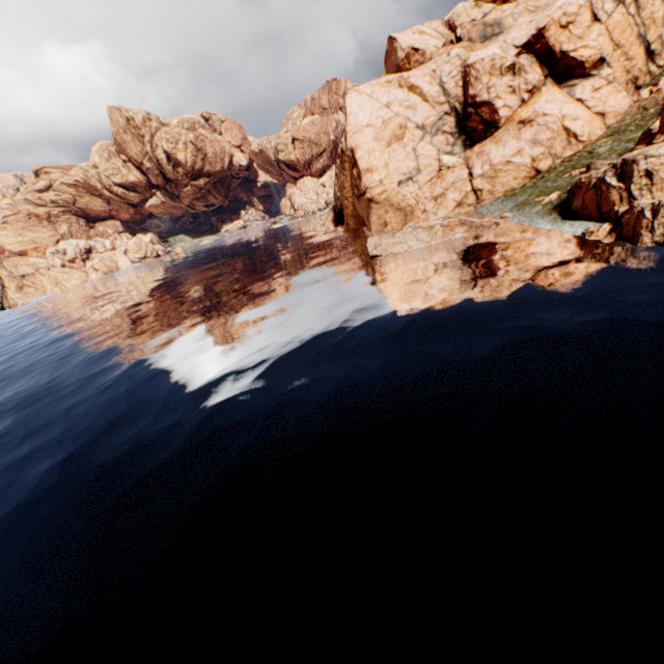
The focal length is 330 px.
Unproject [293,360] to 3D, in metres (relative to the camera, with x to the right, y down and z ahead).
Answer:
(-2.20, 1.62, 18.81)

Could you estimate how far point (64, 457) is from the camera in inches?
635

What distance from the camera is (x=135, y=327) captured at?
118 feet

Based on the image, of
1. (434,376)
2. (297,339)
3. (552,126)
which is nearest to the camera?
(434,376)

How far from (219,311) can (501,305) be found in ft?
80.6

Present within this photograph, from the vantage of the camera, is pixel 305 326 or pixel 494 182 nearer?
pixel 305 326

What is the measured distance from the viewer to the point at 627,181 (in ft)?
73.2

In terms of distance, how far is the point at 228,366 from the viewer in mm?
20359

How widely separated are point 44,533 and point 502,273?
26.2m

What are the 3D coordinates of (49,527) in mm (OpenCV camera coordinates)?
(-10332, 7147, 12133)

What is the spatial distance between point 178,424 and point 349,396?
27.7ft

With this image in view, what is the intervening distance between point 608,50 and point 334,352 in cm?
5481

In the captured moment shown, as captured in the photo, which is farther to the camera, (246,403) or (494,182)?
(494,182)

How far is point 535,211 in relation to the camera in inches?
1237

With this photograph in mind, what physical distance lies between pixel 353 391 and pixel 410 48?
65.8m

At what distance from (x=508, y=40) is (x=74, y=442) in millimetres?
67557

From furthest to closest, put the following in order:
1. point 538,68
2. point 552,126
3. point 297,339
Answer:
point 538,68
point 552,126
point 297,339

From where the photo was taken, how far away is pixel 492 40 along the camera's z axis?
162ft

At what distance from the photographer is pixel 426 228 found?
33.3 metres

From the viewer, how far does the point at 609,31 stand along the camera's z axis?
134 ft

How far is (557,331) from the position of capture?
14414mm

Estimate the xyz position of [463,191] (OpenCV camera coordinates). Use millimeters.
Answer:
(17221, -18446, 43562)

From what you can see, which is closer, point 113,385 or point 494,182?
point 113,385
